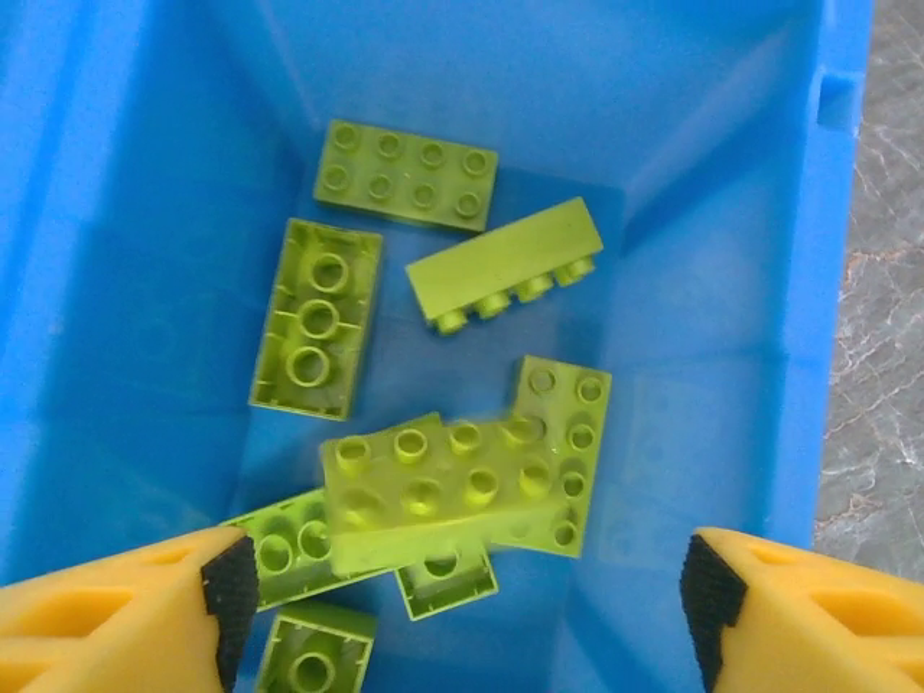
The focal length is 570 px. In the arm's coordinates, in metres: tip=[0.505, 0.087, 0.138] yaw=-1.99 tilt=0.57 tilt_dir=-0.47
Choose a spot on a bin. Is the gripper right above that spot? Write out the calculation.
Bin: pixel (116, 217)
Where the gripper would land: (462, 499)
Offset right in the picture ≈ -0.068 m
Offset up in the picture ≈ 0.062 m
Picture right, in the arm's axes = (cos(yaw), sin(yaw)) = (cos(-1.99), sin(-1.99)) = (-0.407, -0.913)
Picture up, in the arm's axes = (-sin(yaw), cos(yaw)) = (0.913, -0.407)
Move = offset right * picture right + offset up * picture up = -0.068 * (-0.407, -0.913) + 0.062 * (0.913, -0.407) = (0.084, 0.037) m
Target = tip + move = (0.505, 0.087) + (0.084, 0.037) = (0.589, 0.124) m
Distance to move = sqrt(0.084^2 + 0.037^2) = 0.092 m
Lined up (within 0.02 m)? 0.092 >= 0.02, so no
